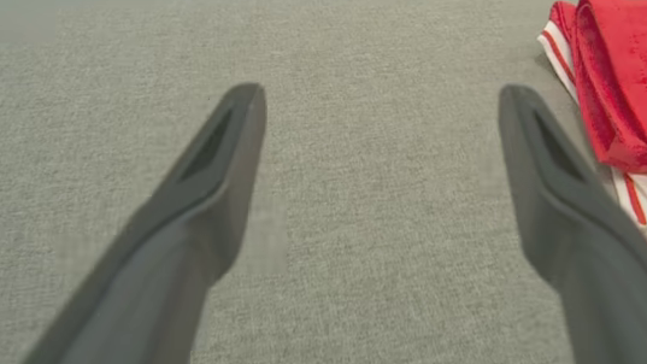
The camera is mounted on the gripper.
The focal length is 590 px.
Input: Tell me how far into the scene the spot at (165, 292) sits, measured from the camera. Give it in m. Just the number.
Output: 0.073
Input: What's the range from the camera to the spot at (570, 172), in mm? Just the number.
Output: 87
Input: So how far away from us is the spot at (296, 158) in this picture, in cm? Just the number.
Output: 27.9
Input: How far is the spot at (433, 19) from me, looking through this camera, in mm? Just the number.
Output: 381
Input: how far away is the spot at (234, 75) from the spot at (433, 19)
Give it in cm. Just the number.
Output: 14.2
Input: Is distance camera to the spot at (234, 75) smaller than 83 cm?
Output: Yes.
